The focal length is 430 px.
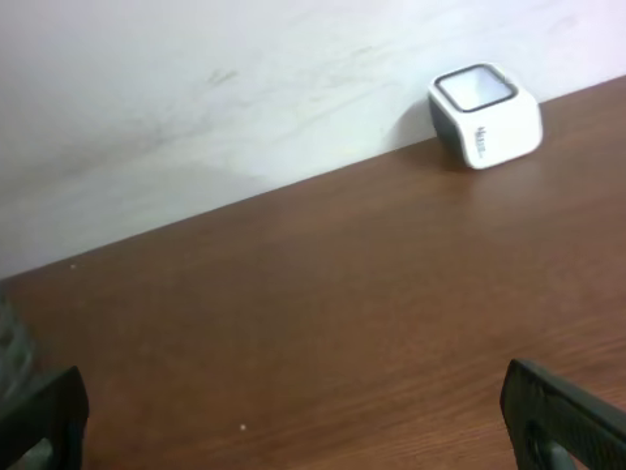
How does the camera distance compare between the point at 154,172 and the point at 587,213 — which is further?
the point at 154,172

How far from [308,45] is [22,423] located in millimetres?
551

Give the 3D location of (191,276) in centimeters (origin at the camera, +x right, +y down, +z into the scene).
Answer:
(-14.3, 4.8, 49.2)

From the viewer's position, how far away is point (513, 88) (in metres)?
0.497

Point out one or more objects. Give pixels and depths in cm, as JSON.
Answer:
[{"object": "scanner", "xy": [485, 115], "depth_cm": 47.9}]

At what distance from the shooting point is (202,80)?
1.808 ft

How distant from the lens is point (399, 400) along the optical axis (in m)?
0.281

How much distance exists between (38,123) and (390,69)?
0.480 meters

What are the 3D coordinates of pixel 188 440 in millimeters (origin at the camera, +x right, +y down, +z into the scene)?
(-90, 148, 299)

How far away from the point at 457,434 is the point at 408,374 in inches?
2.07

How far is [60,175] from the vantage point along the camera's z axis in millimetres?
591

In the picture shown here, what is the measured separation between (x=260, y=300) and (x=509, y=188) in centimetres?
28.6

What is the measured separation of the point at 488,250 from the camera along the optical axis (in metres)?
0.381

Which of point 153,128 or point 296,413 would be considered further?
point 153,128

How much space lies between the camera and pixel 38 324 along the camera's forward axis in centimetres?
50.2

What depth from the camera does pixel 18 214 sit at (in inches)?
24.14

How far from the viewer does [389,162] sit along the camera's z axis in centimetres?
59.2

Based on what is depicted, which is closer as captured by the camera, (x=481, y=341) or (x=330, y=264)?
(x=481, y=341)
